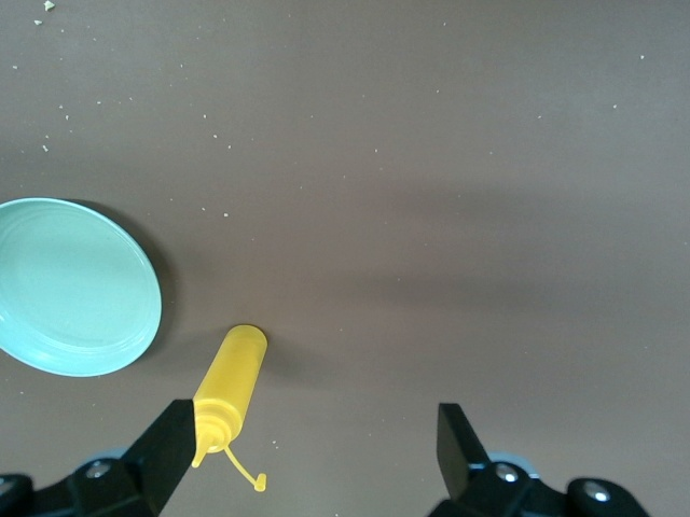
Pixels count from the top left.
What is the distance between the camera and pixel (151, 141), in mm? 396 millimetres.
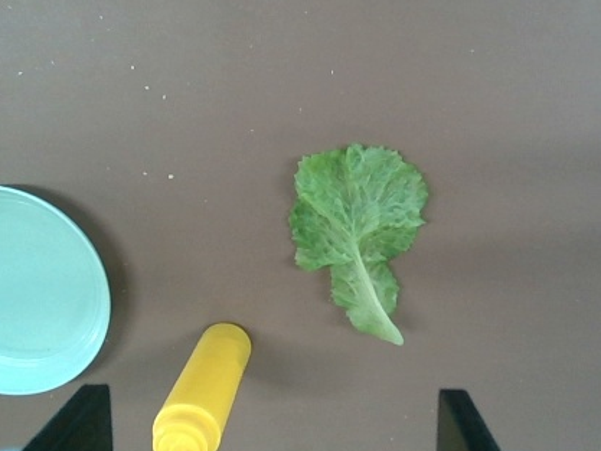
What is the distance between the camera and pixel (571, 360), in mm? 499 millimetres.
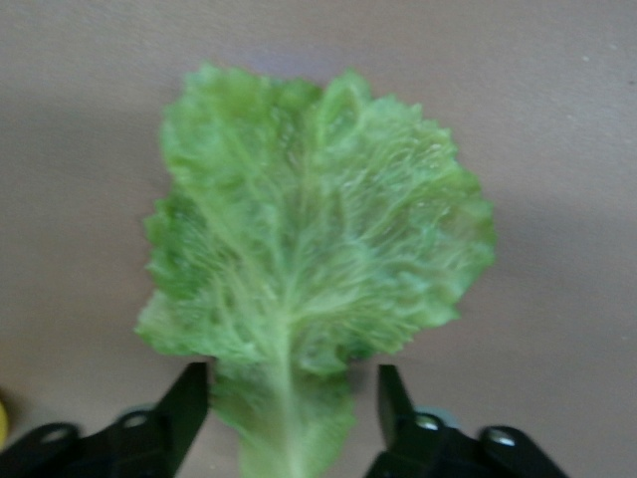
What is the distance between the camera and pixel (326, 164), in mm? 122 millimetres.
